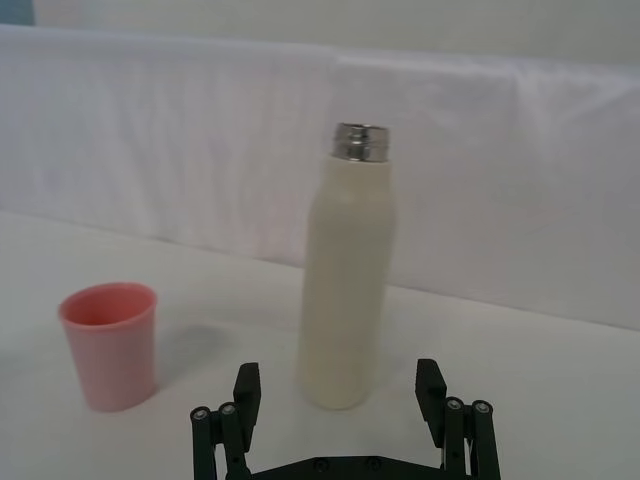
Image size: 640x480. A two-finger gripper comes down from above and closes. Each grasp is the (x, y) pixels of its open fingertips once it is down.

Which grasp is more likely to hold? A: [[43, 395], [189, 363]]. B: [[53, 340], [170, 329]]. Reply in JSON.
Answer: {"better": "B", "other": "misses"}

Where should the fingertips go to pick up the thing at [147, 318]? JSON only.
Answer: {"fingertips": [[46, 347], [172, 323]]}

